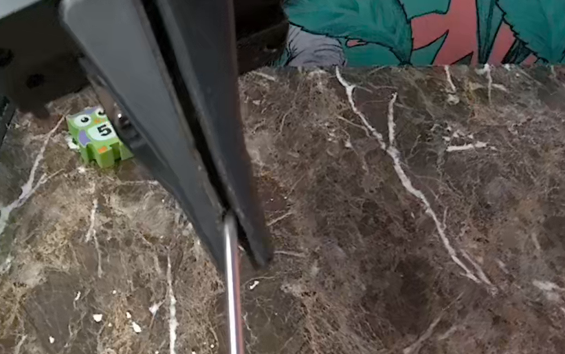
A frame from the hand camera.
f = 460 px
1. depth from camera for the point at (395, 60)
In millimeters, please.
around 665 millimeters
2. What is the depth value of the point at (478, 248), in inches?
around 16.4 inches
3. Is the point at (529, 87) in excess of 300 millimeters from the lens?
yes
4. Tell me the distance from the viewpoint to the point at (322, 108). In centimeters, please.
around 52.5 centimeters
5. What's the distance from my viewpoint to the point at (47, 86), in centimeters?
around 14.9 centimeters
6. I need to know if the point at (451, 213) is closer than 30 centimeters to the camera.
no
